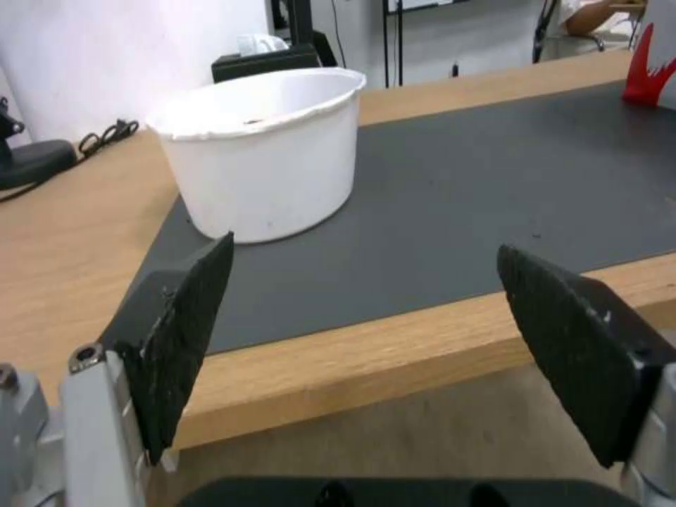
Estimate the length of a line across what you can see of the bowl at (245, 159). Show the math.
Actual size: about 17.7 cm
Opposite edges: (173, 174), (356, 138)
Size in the image = sqrt((356 - 173)^2 + (174 - 138)^2) = 187 px
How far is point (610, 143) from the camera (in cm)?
42.6
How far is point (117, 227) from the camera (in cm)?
39.9
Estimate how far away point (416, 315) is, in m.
0.25
